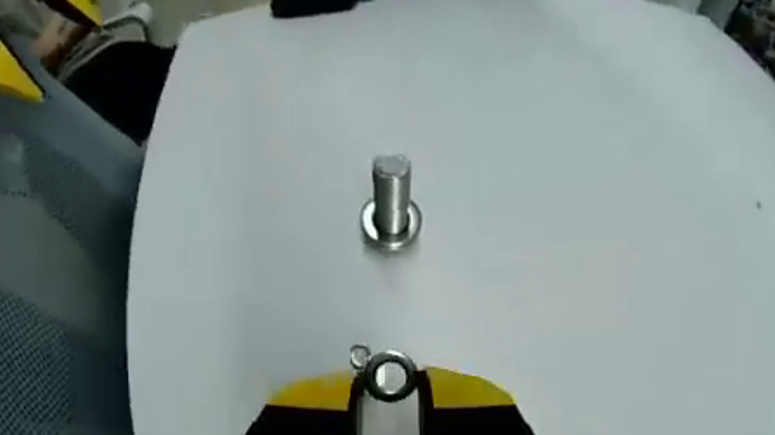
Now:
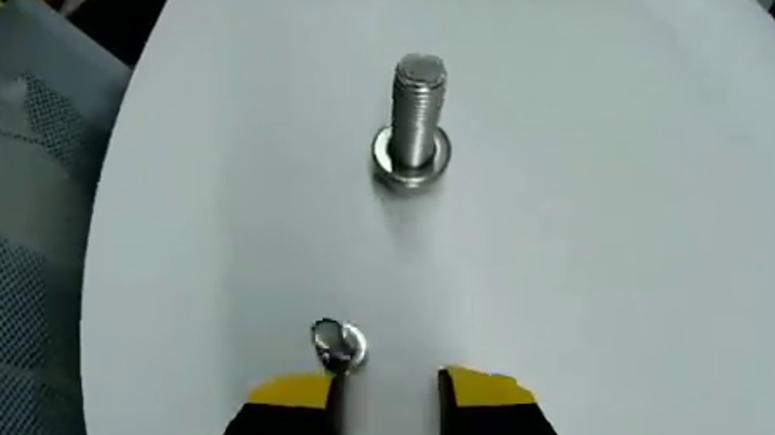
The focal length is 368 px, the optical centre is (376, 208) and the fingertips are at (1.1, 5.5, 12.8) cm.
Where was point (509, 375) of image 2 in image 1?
[489, 379]
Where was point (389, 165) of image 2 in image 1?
[374, 232]
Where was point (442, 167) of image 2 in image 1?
[417, 231]
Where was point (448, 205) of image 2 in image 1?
[424, 261]
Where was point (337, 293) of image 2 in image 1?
[340, 333]
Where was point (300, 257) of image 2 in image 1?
[309, 307]
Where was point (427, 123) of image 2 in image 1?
[401, 202]
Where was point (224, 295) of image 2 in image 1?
[248, 338]
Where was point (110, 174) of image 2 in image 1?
[139, 243]
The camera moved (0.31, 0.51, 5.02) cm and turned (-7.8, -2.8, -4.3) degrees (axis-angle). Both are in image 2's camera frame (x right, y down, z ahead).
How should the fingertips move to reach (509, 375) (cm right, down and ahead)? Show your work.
Match in image 1: (489, 379)
Lens distortion: too large to triangulate
Depth ~ 13.8 cm
Right of the camera ~ 5.6 cm
Down from the camera ~ 7.1 cm
From the fingertips = (right, down, depth) - fingertips = (5.6, 7.1, 13.8) - (1.1, 5.5, 12.8) = (4.5, 1.6, 1.0) cm
Between the fingers? maybe
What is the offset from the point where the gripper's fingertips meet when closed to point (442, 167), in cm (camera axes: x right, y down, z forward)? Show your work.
Match in image 1: (417, 231)
Lens distortion: too large to triangulate
Depth ~ 16.4 cm
Right of the camera = (x - centre x) * depth / focal length = (442 - 376) * 16.4 / 368 = 2.9 cm
Down from the camera = (y - centre y) * depth / focal length = (167 - 208) * 16.4 / 368 = -1.8 cm
From the fingertips = (right, down, depth) - fingertips = (2.9, -1.8, 16.4) - (1.1, 5.5, 12.8) = (1.8, -7.3, 3.6) cm
Between the fingers? no
